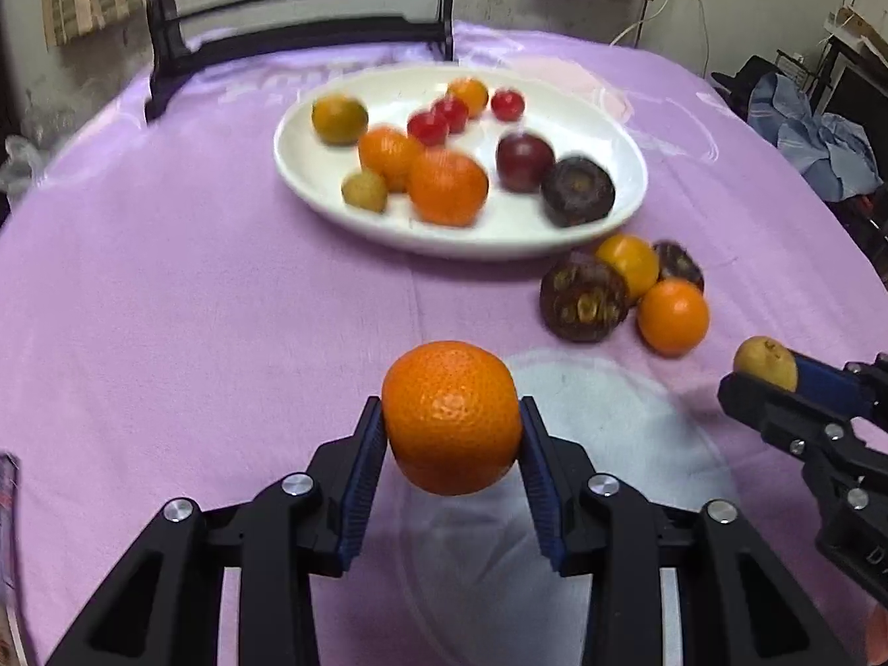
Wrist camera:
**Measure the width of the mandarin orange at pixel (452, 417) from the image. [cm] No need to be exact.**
~4cm.

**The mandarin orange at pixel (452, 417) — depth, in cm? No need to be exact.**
~10cm.

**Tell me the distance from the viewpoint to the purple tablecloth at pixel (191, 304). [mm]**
~186mm.

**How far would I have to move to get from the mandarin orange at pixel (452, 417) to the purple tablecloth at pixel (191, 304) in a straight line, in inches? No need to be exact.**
~7in.

